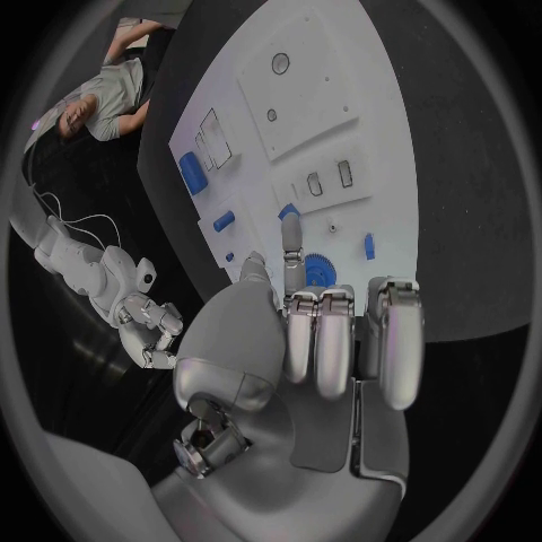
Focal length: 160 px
Prompt: How far back from the lens is point (392, 229)? A rough figure will do.
Response: Point (392, 229) is at a depth of 149 mm.

Prompt: Point to the blue gear, then give the depth in mm.
Response: (321, 270), 215 mm

